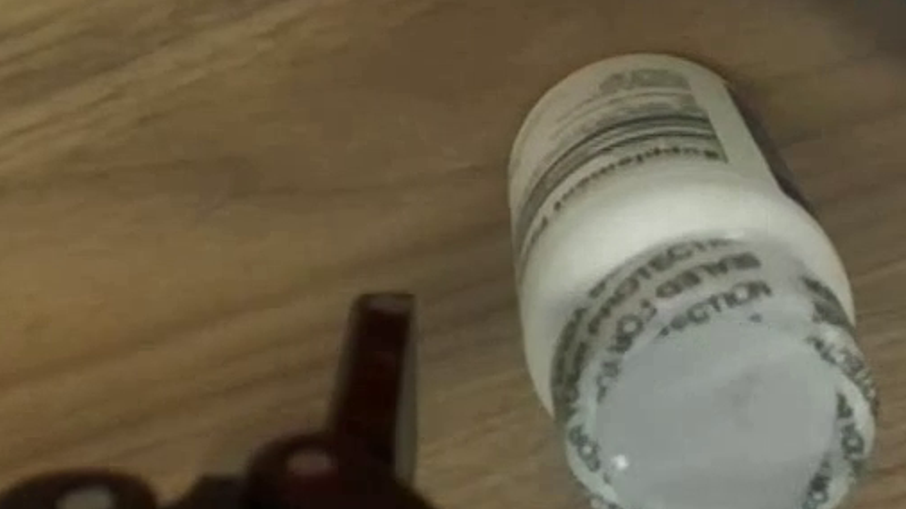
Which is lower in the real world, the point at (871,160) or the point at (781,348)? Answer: The point at (871,160)
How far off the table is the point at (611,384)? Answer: ~8 cm
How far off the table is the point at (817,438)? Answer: ~8 cm
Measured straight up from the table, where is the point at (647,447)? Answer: ~8 cm
